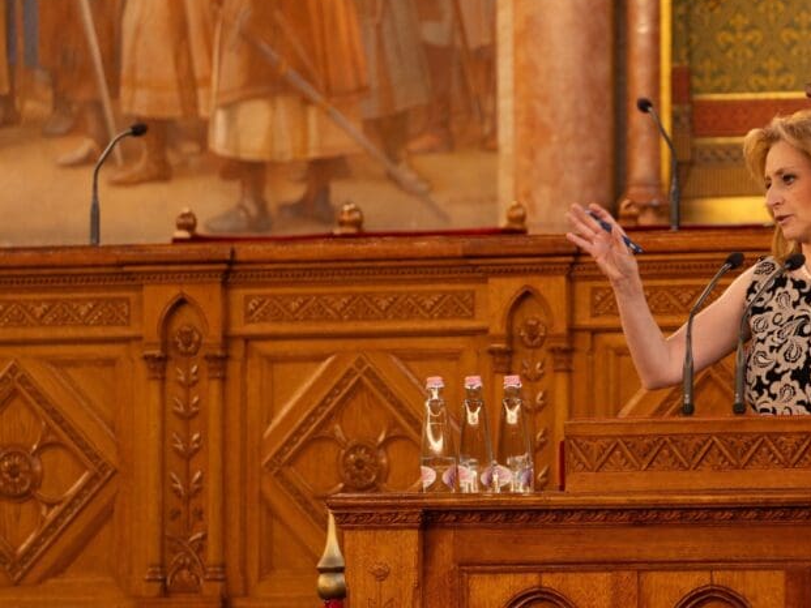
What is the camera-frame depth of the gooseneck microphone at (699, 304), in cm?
940.3
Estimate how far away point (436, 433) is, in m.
10.672
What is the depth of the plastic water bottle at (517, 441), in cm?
1119.9
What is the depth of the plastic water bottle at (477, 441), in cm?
1073.5
